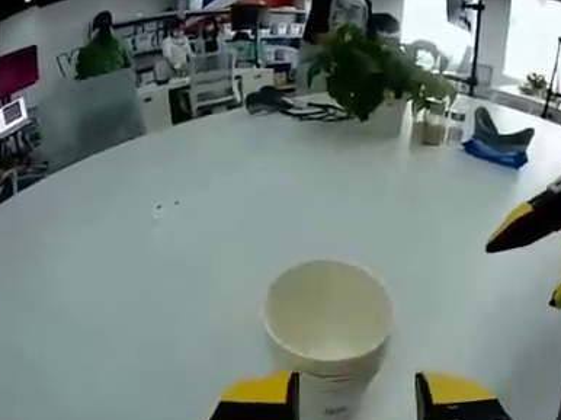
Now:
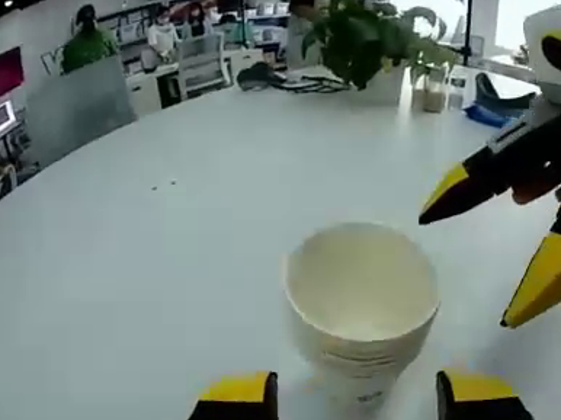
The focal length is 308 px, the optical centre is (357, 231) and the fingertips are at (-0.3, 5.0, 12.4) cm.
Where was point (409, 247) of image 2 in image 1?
[369, 283]
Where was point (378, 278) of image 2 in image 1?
[345, 307]
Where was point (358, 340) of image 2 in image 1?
[322, 359]
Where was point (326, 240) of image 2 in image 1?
[299, 275]
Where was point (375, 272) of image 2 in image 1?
[343, 303]
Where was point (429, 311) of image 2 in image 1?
[382, 337]
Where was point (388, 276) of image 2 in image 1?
[353, 306]
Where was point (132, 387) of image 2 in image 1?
[130, 395]
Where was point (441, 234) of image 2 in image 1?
[425, 266]
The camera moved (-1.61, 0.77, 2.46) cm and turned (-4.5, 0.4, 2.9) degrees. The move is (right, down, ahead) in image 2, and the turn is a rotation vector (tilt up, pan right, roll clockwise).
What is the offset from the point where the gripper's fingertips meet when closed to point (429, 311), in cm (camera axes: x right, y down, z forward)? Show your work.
Match in image 1: (382, 337)
Lens distortion: small
Without the rotation = (382, 337) rotated by (4.5, -0.4, -2.9) degrees = (384, 309)
Shift in x = 384 - 429 = -45 px
Pixels from centre = 384 - 357 = 27 px
Depth = (focal length · move right - pixels from centre · move ahead) / shift = (308 · (-1.61) - 27 · 2.46) / (-45) = (-495.88 - 66.42) / (-45) = -562.3 / (-45) = 12.5 cm
Right of the camera ≈ 3.1 cm
Down from the camera ≈ 3.4 cm
From the fingertips = (right, down, depth) - fingertips = (3.1, 3.4, 12.5) - (-0.3, 5.0, 12.4) = (3.4, -1.6, 0.1) cm
If I closed now, would that point be between the fingertips? maybe
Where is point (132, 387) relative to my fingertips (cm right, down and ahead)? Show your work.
Match in image 1: (130, 395)
Lens distortion: too large to triangulate
Depth by eye ≈ 18.0 cm
Right of the camera ≈ -18.7 cm
Down from the camera ≈ 13.0 cm
From the fingertips = (right, down, depth) - fingertips = (-18.7, 13.0, 18.0) - (-0.3, 5.0, 12.4) = (-18.4, 8.0, 5.6) cm
If I closed now, would that point be between the fingertips? no
